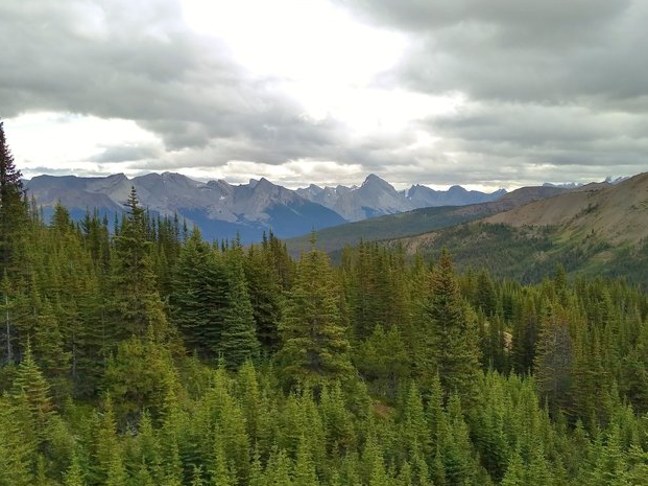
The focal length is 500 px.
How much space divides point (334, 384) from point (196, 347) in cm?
1866

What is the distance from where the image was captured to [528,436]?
141ft

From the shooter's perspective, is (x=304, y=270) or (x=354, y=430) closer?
(x=354, y=430)

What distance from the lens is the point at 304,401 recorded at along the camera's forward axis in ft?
114

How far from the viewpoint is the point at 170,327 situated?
51.6 m

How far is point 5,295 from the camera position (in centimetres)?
4245

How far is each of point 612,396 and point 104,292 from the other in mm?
61482

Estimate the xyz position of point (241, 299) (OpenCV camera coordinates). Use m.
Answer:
(-8.80, 6.13, 54.37)

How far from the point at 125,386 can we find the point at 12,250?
69.1 feet

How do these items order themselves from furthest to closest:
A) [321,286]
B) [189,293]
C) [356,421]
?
[189,293]
[321,286]
[356,421]

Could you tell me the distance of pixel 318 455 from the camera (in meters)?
31.6

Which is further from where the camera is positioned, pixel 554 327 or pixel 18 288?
pixel 554 327

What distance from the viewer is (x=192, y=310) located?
5648cm

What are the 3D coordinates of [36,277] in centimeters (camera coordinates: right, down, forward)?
(-2689, 330, 4819)

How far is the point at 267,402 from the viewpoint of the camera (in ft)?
120

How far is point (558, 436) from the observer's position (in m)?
51.6

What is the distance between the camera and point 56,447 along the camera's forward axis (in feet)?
99.8

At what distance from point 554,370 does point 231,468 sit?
5273cm

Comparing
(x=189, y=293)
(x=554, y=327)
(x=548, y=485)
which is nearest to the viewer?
(x=548, y=485)

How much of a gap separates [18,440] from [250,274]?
1376 inches

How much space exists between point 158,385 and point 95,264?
1516 inches

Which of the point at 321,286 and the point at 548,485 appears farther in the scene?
the point at 321,286

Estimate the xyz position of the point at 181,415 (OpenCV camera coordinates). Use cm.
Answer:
(-888, 1078, 3157)
